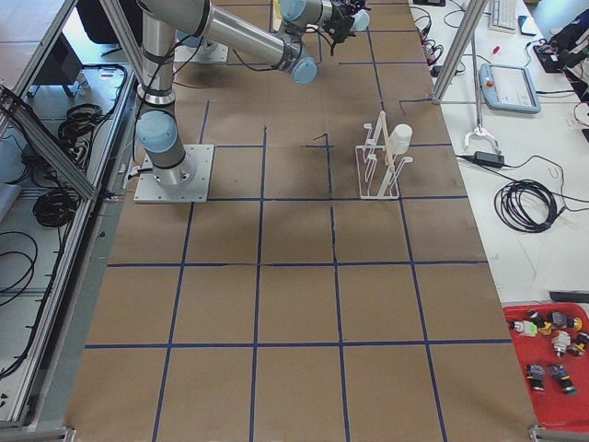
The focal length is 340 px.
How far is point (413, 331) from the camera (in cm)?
95.8
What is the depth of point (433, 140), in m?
1.304
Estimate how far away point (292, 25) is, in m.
1.004
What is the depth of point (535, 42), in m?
1.714
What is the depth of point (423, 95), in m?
1.427
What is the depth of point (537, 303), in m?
1.057
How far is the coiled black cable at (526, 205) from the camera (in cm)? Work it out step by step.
Actual span ≈ 21.6 cm
Edges: (495, 205), (558, 205)
Span in pixels = 558 - 495 = 63 px
Depth = focal length · actual span / span in pixels = 340 · 21.6 / 63 = 116.6 cm
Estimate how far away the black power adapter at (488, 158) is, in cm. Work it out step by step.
Actual span ≈ 11.0 cm
Edges: (474, 156), (503, 161)
Span in pixels = √((503 - 474)² + (161 - 156)²) = 29 px
Depth = focal length · actual span / span in pixels = 340 · 11.0 / 29 = 129.0 cm
